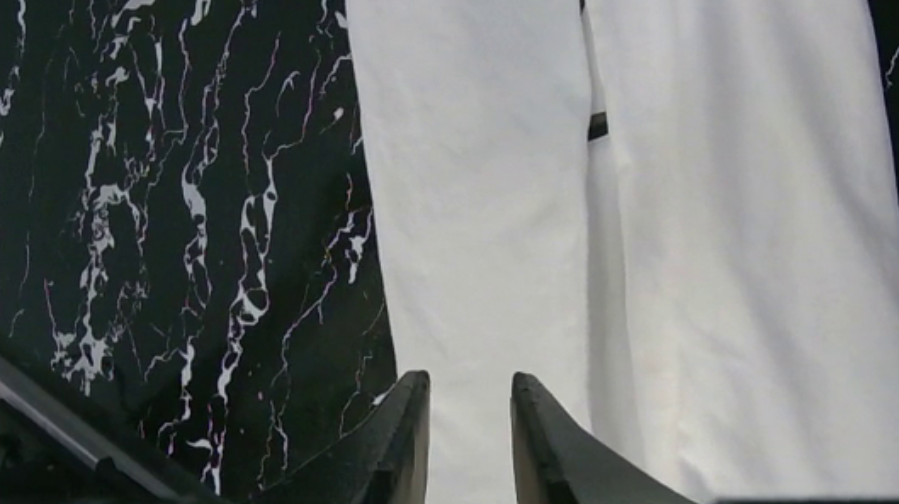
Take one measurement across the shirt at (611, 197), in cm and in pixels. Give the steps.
True size ≈ 23.1 cm
Opposite edges: (377, 232), (892, 156)
Apparent size = √((892 - 377)² + (232 - 156)²) = 521 px
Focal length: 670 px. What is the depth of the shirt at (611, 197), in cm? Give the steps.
Distance = focal length × true size / apparent size = 670 × 23.1 / 521 = 29.7 cm
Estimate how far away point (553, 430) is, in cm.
10.8
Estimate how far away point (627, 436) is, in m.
0.303
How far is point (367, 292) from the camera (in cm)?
36.1
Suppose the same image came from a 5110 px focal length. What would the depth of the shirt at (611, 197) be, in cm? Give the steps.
Distance = focal length × true size / apparent size = 5110 × 23.1 / 521 = 226.6 cm
